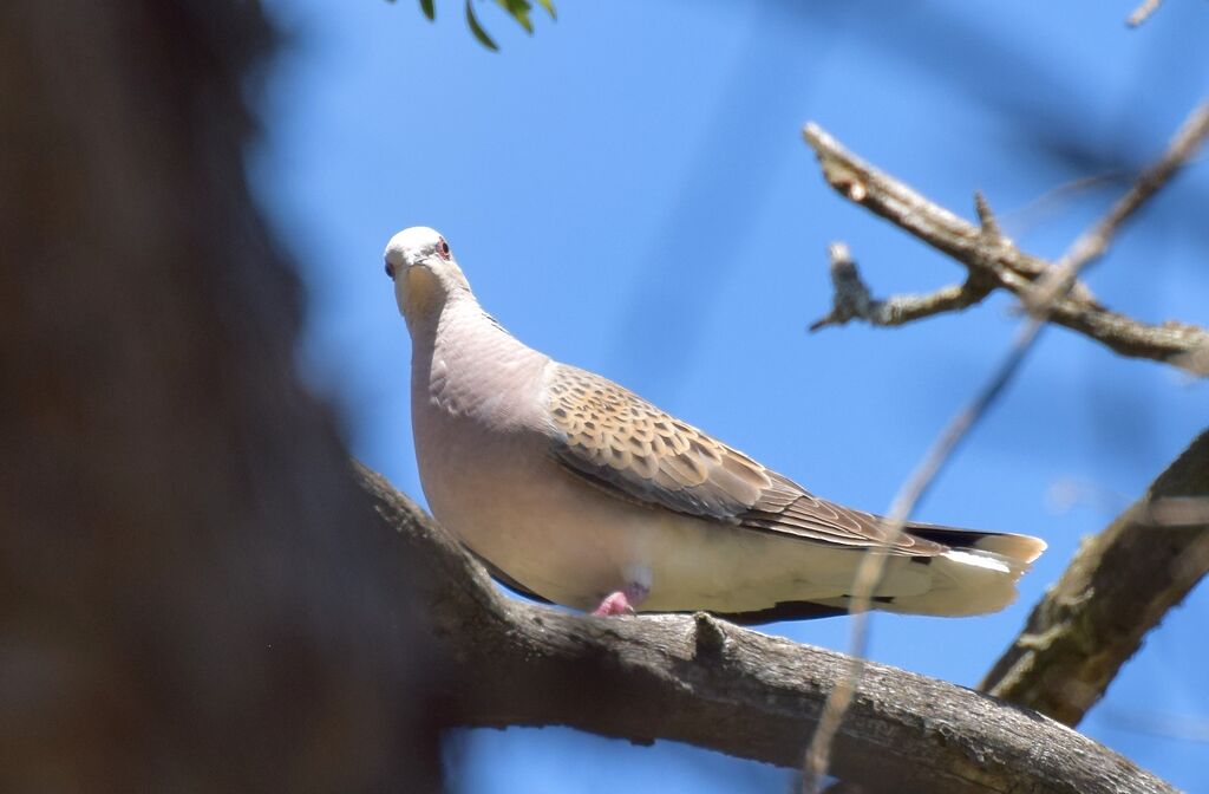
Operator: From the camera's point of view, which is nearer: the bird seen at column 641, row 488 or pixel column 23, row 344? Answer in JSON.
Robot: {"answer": "pixel column 23, row 344"}
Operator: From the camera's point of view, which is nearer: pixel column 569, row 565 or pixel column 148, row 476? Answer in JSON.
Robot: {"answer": "pixel column 148, row 476"}
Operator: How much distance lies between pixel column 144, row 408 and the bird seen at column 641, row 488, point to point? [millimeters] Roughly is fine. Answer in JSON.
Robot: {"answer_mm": 385}
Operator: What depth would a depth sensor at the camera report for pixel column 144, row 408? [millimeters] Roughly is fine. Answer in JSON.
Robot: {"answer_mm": 393}
